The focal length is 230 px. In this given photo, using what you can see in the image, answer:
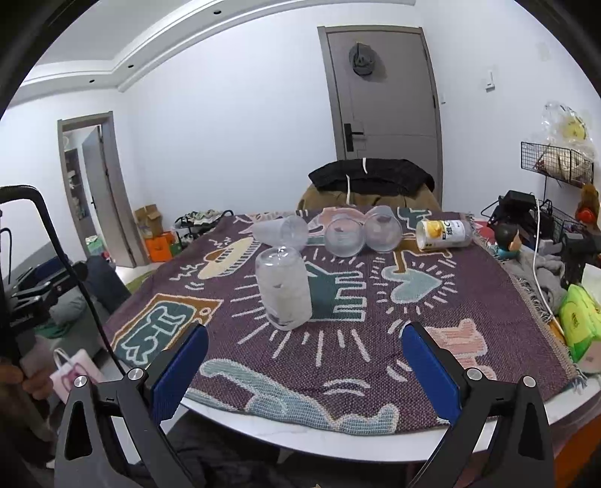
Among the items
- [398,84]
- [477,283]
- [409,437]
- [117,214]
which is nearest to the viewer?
[409,437]

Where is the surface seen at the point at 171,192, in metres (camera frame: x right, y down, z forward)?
(-1.461, -0.729, 2.191)

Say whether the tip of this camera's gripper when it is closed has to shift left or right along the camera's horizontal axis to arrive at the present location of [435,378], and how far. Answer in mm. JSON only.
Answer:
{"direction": "right", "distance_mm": 49}

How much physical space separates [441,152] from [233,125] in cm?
181.0

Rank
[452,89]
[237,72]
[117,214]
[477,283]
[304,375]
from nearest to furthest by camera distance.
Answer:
1. [304,375]
2. [477,283]
3. [452,89]
4. [237,72]
5. [117,214]

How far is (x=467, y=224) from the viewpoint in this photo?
428 mm

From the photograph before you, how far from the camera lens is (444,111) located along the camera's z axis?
4.130ft

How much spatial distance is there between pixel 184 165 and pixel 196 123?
461mm

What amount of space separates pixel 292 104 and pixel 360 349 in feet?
6.28

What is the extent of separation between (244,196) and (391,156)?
4.443 ft

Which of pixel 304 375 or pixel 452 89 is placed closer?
pixel 304 375

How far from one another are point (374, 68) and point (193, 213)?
6.837ft

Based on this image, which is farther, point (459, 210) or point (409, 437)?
point (459, 210)

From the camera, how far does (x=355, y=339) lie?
286mm

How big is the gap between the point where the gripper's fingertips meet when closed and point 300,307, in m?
0.19

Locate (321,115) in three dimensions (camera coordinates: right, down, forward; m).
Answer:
(0.141, -1.146, 1.604)

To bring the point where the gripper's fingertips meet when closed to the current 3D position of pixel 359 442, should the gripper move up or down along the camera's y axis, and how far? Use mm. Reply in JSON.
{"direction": "down", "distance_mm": 140}

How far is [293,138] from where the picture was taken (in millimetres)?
1743

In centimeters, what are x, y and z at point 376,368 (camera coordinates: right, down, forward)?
(8.4, 12.9, 24.0)

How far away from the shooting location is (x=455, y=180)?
4.452ft

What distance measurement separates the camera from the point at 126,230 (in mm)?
2306

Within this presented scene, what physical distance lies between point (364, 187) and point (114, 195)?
293.6 centimetres

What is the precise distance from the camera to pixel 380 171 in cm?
80.8

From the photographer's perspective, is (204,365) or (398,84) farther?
(398,84)

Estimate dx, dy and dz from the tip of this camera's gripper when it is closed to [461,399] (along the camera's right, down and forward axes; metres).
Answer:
(0.051, 0.010, -0.077)

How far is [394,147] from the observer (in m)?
1.60

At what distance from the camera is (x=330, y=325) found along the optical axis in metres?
0.32
